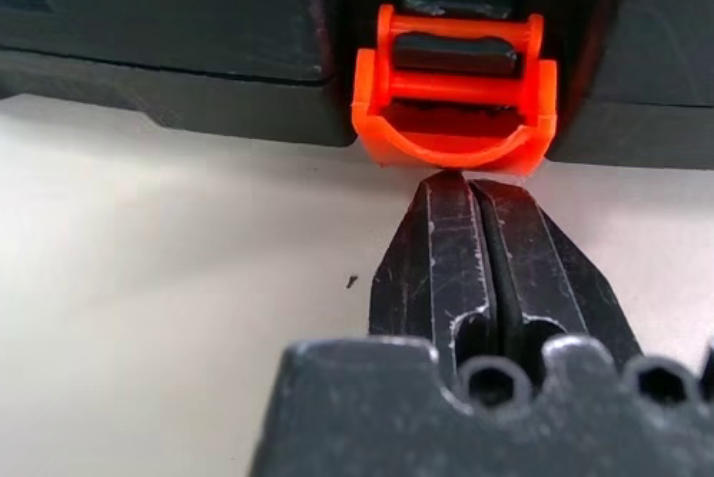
Prompt: distance camera the orange latch
A: 123 mm B: 80 mm C: 52 mm
Response: B

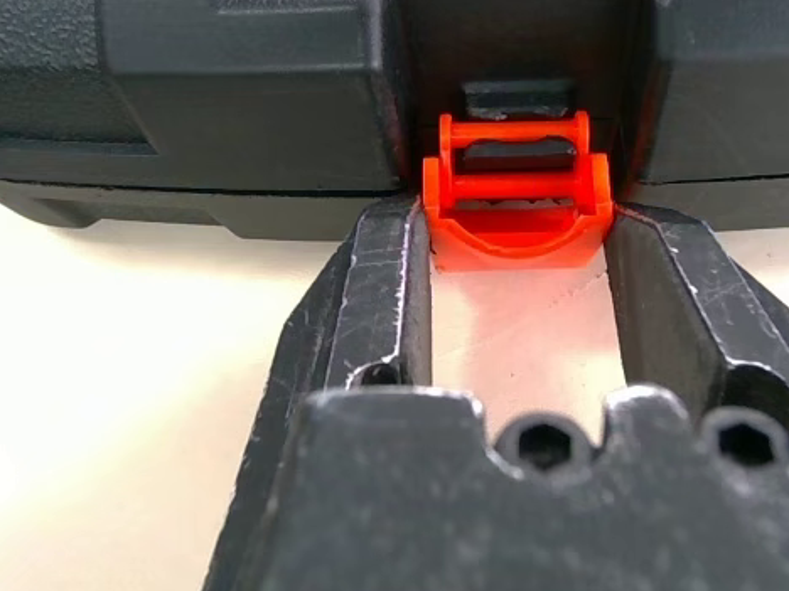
Prompt: distance camera the orange latch
A: 106 mm B: 71 mm
Response: A

